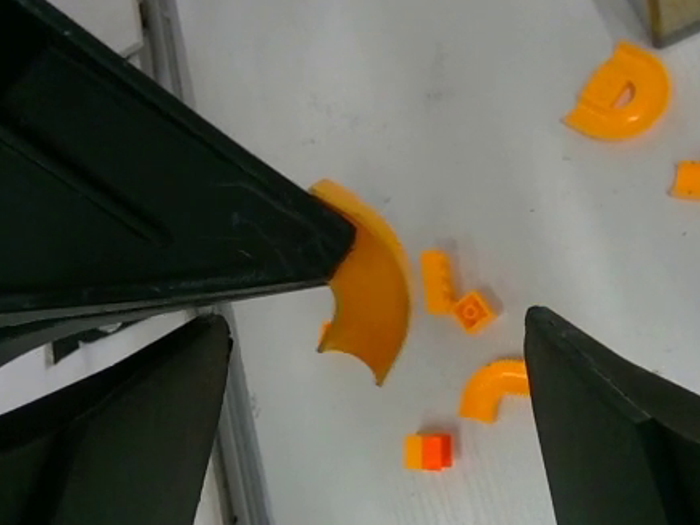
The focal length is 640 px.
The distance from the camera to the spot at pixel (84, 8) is 0.51 meters.
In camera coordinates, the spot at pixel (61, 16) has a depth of 0.12 meters.
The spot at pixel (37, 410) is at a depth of 0.09 meters.
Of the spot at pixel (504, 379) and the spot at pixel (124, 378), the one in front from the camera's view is the spot at pixel (124, 378).
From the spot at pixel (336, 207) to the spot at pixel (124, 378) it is 0.05 meters.
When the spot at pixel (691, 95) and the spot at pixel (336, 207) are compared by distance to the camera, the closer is the spot at pixel (336, 207).
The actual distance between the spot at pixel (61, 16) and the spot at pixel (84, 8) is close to 0.45 meters.
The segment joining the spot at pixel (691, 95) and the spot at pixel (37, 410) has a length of 0.30 meters.
